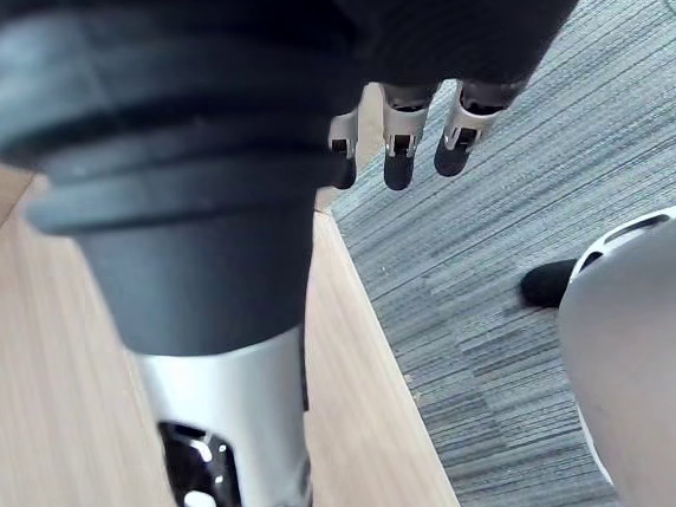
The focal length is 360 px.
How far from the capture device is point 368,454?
592 millimetres

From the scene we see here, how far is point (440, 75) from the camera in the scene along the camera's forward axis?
2.96 inches

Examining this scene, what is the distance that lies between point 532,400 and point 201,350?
62.3 cm

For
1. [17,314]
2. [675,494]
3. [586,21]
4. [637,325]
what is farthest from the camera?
[586,21]

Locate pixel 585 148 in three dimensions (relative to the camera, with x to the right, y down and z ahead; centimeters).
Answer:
(36.9, -15.7, 53.6)

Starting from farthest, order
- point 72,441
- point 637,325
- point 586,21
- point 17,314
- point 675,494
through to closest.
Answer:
point 586,21, point 17,314, point 72,441, point 637,325, point 675,494

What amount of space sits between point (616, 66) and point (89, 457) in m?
0.826

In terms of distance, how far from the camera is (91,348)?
351 millimetres

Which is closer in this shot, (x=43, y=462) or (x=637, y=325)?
(x=637, y=325)

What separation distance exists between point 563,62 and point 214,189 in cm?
69.3

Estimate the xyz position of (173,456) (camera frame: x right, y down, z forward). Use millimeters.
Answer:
(-26, 32, 54)

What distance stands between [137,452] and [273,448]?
330mm

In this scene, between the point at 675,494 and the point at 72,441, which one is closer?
the point at 675,494

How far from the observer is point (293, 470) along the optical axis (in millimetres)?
60

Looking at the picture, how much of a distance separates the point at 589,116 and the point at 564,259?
0.216 metres

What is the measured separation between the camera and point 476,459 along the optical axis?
0.569 meters

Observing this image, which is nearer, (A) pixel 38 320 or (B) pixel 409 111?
(B) pixel 409 111

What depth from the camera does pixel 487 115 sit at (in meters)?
0.129

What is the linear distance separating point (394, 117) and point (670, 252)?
0.417 ft

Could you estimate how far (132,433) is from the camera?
12.13 inches

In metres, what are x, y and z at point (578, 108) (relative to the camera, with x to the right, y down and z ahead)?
(0.363, -0.219, 0.546)

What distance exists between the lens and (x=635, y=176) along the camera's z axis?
0.501m

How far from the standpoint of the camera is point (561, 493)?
1.656 ft
